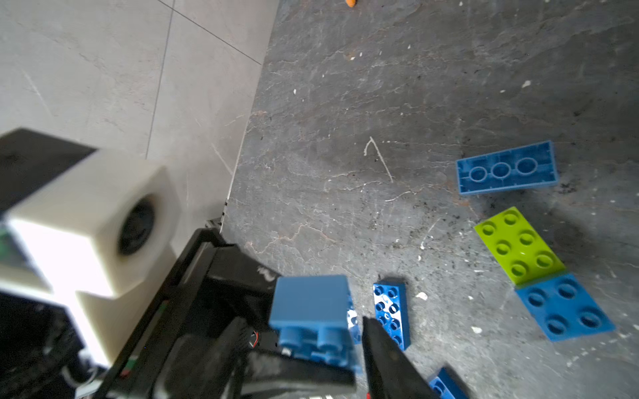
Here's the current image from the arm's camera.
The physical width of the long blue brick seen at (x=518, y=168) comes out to 3.3 cm.
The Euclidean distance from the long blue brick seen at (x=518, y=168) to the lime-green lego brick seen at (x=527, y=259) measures 7.2 cm.
